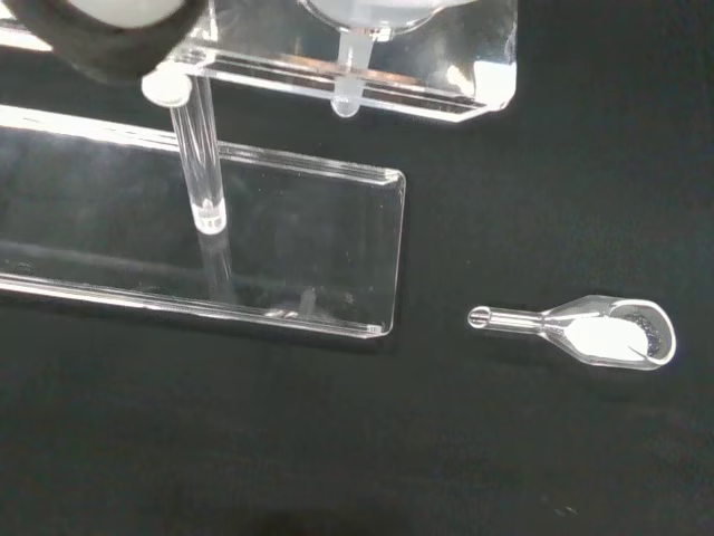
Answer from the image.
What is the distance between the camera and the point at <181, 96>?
8.2 inches
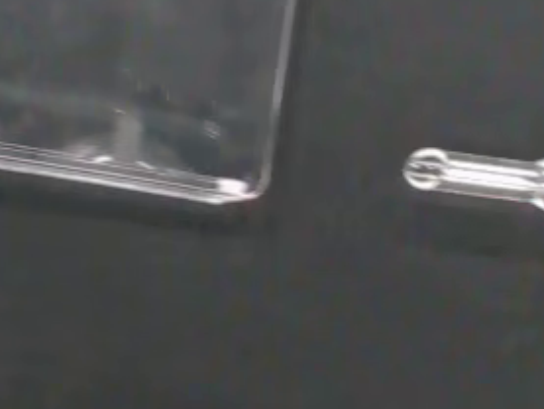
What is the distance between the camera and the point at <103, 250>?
12.7 inches
